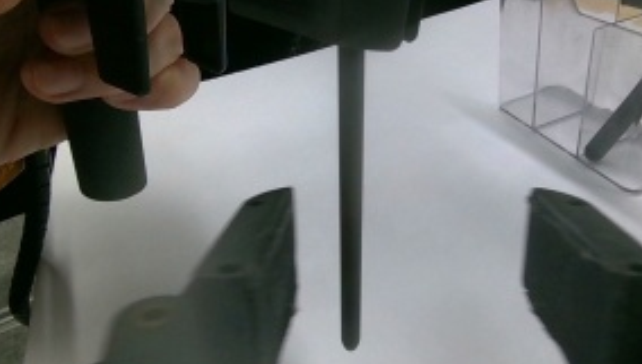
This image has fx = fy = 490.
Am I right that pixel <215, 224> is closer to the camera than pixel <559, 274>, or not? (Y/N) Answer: N
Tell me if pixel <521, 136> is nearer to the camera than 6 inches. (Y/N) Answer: N
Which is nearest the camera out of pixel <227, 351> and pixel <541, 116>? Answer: pixel <227, 351>
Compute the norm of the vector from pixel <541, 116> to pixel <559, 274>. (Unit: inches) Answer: around 10 inches
